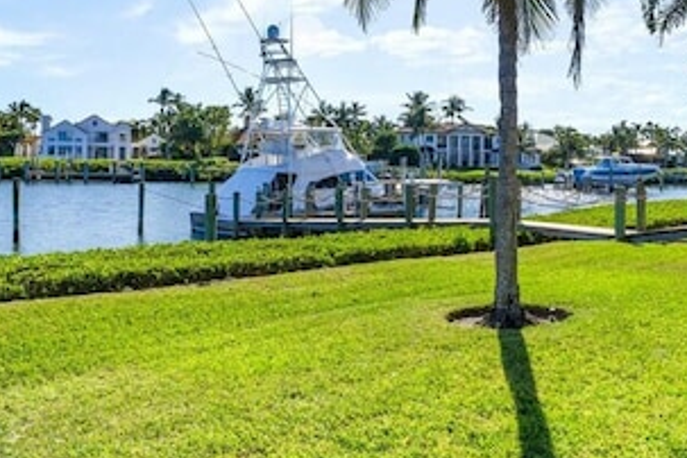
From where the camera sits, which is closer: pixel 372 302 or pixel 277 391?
pixel 277 391

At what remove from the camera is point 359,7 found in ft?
28.6

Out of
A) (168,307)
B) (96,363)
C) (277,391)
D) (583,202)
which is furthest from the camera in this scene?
(583,202)

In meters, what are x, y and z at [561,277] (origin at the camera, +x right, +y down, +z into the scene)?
(2.95, 0.64, 11.19)

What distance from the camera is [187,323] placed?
28.3 ft

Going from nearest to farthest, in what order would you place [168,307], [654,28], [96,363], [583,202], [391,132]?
[96,363]
[168,307]
[654,28]
[583,202]
[391,132]

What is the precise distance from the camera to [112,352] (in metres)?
7.37

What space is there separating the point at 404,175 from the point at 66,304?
27.1 meters

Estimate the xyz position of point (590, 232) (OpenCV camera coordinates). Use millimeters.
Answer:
(5387, 38, 17915)

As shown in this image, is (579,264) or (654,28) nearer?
(579,264)

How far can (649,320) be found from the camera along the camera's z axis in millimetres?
8021

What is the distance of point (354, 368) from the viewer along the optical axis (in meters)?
6.48

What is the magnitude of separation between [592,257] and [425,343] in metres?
7.14

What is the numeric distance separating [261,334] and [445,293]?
123 inches

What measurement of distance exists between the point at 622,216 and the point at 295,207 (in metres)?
11.3

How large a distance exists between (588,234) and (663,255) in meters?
4.24

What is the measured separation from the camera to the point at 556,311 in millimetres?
8745

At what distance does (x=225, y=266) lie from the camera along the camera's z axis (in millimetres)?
12426

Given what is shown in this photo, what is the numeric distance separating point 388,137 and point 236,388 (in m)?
70.0

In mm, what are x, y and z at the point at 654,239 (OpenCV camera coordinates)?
(6629, 180, 17588)

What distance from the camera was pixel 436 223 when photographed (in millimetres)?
21416

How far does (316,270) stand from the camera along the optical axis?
13072 millimetres

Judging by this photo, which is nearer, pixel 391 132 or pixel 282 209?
pixel 282 209
